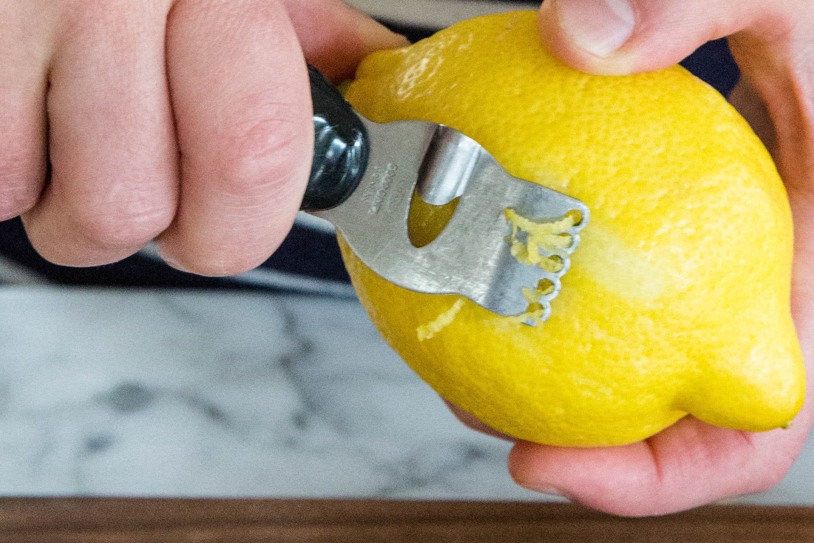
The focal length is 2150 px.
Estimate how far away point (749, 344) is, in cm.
33.2
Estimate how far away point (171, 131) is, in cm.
31.3
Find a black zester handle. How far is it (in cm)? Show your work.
Location: (333, 147)
Opposite edges: (319, 71), (333, 205)
Apparent size = sqrt((333 - 319)^2 + (205 - 71)^2) = 135 px
Physical size ≈ 2.1 cm
Distance from the camera = focal length * physical size / apparent size = 2150 * 2.1 / 135 = 33.4 cm
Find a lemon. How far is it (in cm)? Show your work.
Location: (629, 264)
Opposite edges: (422, 40), (759, 429)
Apparent size = sqrt((759 - 422)^2 + (429 - 40)^2) = 515 px
Physical size ≈ 7.9 cm
Distance from the camera = focal length * physical size / apparent size = 2150 * 7.9 / 515 = 33.0 cm
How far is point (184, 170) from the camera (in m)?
0.318
